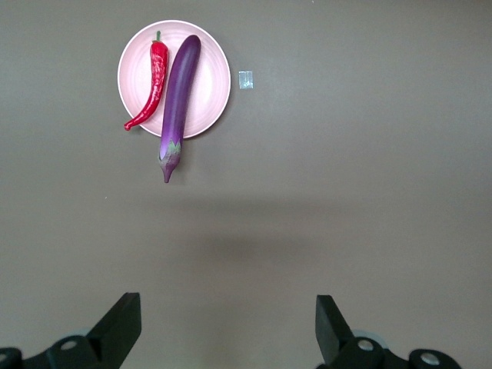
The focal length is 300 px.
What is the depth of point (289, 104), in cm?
53.4
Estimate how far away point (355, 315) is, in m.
0.596
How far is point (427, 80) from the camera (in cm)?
51.7
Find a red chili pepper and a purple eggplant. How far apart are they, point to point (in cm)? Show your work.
Red chili pepper: pixel (157, 49), depth ≈ 50.3 cm
Purple eggplant: pixel (183, 69), depth ≈ 49.2 cm
Gap in the image plane ≈ 6.0 cm
Depth gap = 50.3 - 49.2 = 1.1 cm
Straight-line distance = sqrt(gap in the image plane^2 + depth gap^2) = sqrt(6.0^2 + 1.1^2) = 6.1 cm
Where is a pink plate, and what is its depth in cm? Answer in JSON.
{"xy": [211, 90], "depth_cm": 52.8}
